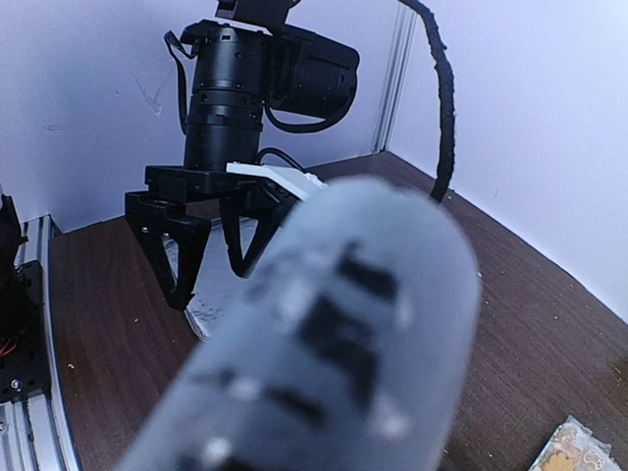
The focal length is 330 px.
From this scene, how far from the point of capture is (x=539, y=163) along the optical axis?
49.6 cm

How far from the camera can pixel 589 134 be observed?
15.94 inches

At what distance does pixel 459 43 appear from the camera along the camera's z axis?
0.543 meters

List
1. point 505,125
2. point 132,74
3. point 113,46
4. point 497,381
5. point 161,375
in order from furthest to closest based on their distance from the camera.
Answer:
point 505,125 > point 132,74 > point 113,46 > point 497,381 > point 161,375

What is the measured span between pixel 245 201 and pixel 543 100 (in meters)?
0.533

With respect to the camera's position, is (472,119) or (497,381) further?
(472,119)

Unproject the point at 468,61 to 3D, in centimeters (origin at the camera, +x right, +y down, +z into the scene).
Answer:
(29.1, -33.5, 54.4)

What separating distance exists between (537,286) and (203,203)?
0.539 metres

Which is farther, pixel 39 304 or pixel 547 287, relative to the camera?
pixel 547 287

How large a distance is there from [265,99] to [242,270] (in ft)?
0.506

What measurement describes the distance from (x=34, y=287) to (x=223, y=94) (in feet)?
1.123

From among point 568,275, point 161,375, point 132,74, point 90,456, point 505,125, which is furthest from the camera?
point 505,125

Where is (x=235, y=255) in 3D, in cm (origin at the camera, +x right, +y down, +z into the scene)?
(-7.8, 2.1, 30.3)

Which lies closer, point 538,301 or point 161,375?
point 161,375

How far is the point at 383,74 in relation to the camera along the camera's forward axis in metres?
0.679

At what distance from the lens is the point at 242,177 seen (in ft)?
0.717

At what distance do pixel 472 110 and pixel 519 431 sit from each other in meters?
0.556

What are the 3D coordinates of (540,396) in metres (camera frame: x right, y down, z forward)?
(0.252, 0.186, 0.289)

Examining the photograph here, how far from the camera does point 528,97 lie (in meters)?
0.474

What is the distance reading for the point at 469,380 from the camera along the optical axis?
0.308 metres

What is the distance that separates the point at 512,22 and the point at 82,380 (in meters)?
0.799

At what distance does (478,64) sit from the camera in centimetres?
52.9

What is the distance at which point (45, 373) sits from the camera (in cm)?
23.3
